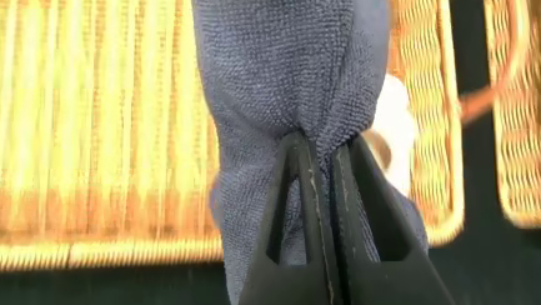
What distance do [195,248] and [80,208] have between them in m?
0.09

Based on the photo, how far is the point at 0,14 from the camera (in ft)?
0.97

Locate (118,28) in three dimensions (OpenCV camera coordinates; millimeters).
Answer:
(-116, -95, 313)

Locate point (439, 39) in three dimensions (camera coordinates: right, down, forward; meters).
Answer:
(0.136, -0.091, 0.319)

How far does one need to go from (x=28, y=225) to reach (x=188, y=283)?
0.12 m

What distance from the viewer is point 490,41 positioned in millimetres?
400

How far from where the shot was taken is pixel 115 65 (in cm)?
30.9

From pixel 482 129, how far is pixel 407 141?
115mm

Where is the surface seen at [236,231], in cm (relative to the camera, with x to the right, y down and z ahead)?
(-1.0, 2.5, 12.9)

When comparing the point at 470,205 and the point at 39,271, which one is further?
the point at 470,205

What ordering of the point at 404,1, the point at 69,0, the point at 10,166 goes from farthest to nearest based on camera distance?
1. the point at 404,1
2. the point at 69,0
3. the point at 10,166

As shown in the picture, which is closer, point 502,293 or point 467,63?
point 502,293

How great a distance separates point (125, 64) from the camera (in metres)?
0.31

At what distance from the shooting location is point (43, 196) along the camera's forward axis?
11.26 inches

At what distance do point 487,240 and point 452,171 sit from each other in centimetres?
12.3

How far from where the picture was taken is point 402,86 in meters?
0.34

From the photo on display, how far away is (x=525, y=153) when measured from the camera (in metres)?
0.36

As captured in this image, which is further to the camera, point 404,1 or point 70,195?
point 404,1

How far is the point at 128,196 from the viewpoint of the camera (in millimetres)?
298

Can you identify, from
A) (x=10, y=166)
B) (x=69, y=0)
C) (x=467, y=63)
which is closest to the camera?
(x=10, y=166)

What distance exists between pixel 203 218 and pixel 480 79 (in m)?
0.30

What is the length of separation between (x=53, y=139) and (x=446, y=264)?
1.114 feet

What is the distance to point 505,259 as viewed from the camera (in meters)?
0.37
